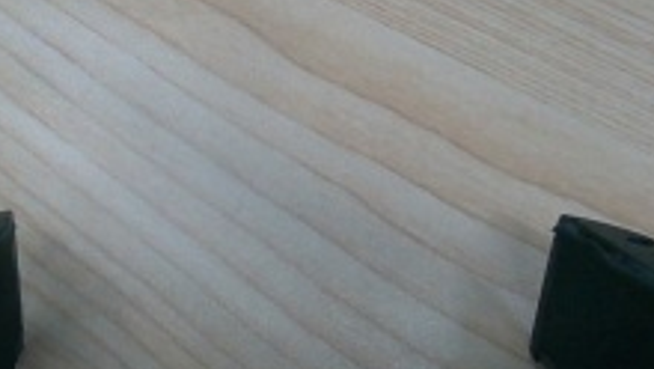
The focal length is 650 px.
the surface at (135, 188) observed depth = 11.6 centimetres
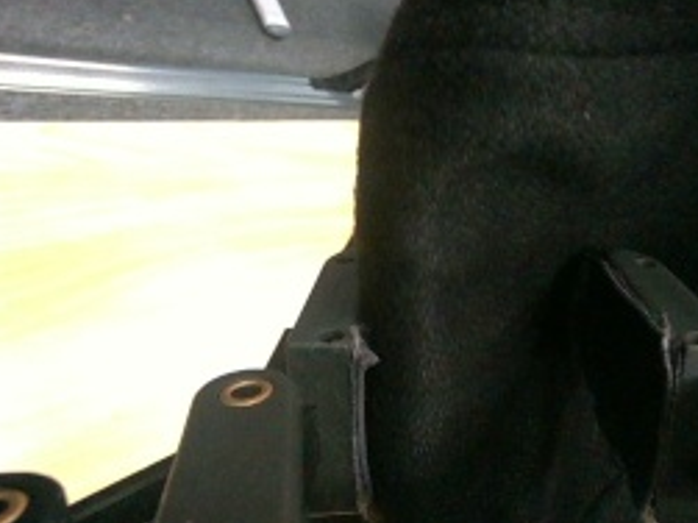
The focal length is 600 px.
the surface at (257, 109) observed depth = 137.7 centimetres
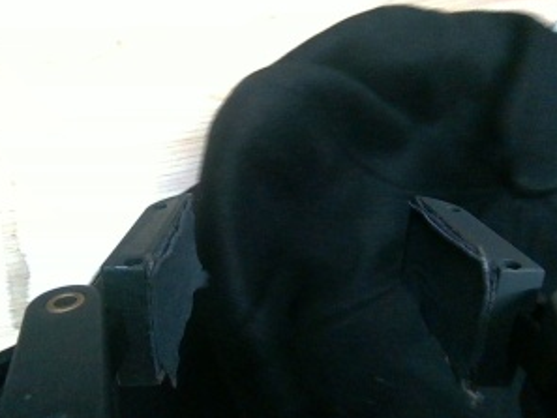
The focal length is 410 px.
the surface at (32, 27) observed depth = 20.8 centimetres
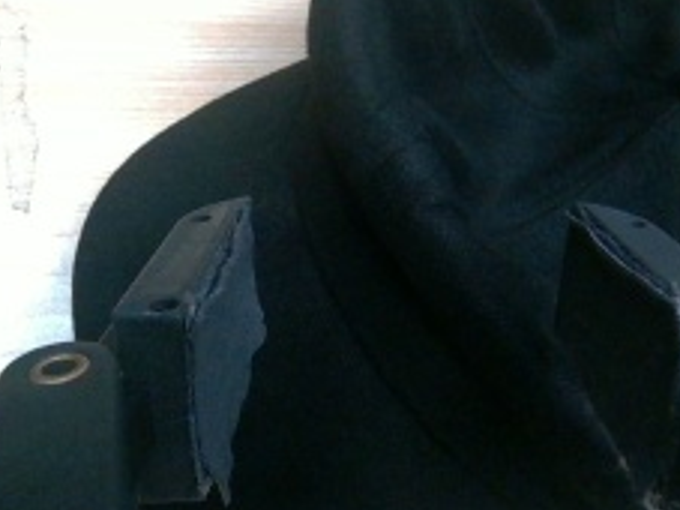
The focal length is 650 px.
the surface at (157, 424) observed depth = 7.8 centimetres
